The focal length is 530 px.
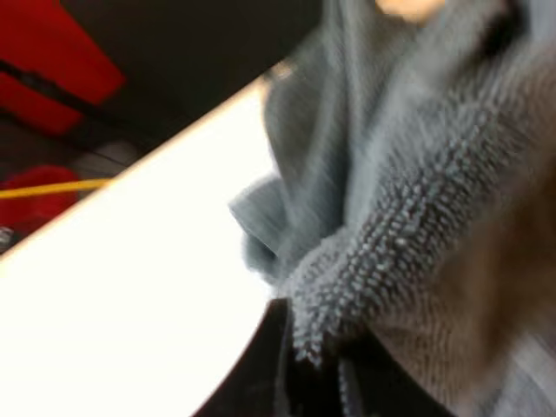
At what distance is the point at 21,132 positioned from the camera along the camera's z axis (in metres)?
1.11

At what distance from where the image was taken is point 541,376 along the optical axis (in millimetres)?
226

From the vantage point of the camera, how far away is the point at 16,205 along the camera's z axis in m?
1.02

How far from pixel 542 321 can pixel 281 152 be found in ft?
0.55

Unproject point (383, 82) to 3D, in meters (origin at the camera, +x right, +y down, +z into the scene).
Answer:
(0.051, -0.069, 0.275)

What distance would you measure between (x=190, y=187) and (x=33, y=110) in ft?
2.67

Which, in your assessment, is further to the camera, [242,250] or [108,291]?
[108,291]

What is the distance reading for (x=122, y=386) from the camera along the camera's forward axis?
1.406ft

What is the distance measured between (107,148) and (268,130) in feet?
2.69

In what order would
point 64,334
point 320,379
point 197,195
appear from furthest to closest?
point 64,334 → point 197,195 → point 320,379

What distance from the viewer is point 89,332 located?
478 millimetres

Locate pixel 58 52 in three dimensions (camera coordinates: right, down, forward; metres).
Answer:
(-0.459, -0.334, 1.084)

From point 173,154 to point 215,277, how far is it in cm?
13.1

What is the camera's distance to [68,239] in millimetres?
543

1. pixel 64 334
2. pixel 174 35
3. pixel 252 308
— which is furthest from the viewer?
pixel 174 35

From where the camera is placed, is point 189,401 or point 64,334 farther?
point 64,334

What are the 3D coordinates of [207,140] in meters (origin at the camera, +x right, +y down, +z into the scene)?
(-0.064, -0.063, 0.436)

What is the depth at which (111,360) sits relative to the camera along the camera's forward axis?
0.45m

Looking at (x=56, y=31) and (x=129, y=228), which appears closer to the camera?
(x=129, y=228)

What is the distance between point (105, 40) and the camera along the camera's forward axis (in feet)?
3.54

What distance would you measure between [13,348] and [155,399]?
0.24m

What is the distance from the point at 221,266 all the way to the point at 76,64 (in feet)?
2.95

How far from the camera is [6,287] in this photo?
1.968ft
